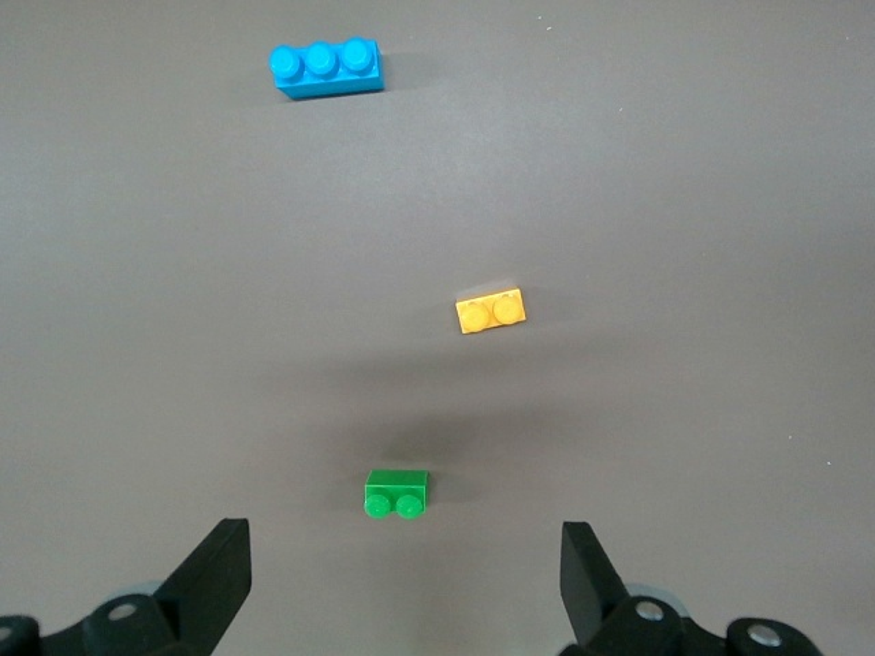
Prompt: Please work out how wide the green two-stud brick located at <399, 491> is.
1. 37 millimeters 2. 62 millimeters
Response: 2

